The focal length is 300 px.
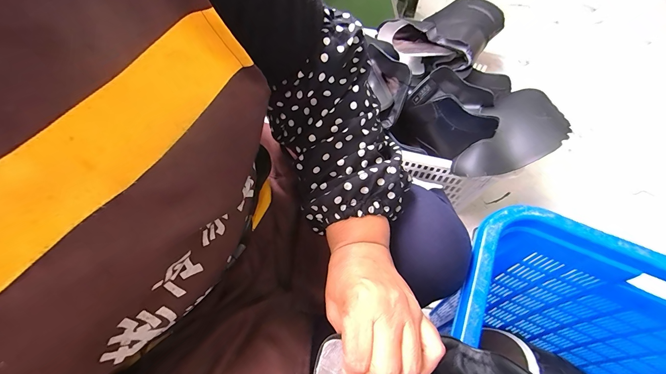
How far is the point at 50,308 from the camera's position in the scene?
5.39 inches

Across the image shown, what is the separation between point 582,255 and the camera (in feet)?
1.314

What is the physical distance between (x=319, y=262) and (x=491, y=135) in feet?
1.439

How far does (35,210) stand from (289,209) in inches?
9.70

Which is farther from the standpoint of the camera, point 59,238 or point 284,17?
point 284,17

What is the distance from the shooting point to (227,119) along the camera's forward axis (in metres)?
0.197

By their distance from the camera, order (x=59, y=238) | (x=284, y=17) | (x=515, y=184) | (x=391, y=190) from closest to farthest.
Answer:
(x=59, y=238)
(x=284, y=17)
(x=391, y=190)
(x=515, y=184)

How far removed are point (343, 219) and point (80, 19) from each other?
22.5 centimetres

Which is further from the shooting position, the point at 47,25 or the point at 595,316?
the point at 595,316

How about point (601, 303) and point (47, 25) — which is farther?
point (601, 303)

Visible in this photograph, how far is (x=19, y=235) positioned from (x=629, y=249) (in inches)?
22.13

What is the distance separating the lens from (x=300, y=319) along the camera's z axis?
333 mm

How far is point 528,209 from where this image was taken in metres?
0.389

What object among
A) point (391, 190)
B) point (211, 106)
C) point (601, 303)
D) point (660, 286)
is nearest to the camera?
point (211, 106)

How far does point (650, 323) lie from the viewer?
0.444 m

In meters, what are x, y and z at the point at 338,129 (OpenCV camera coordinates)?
(0.006, -0.057, 0.296)

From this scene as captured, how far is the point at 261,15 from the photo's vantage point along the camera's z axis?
0.220m

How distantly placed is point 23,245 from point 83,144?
50 mm

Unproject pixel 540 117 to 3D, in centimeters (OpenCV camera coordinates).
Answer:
(40.1, -13.4, 57.7)

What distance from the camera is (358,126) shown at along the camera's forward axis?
0.298m

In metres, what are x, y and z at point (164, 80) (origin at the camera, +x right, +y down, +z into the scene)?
(-0.090, -0.057, 0.159)

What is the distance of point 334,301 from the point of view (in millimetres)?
254

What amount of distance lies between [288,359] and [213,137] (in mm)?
209
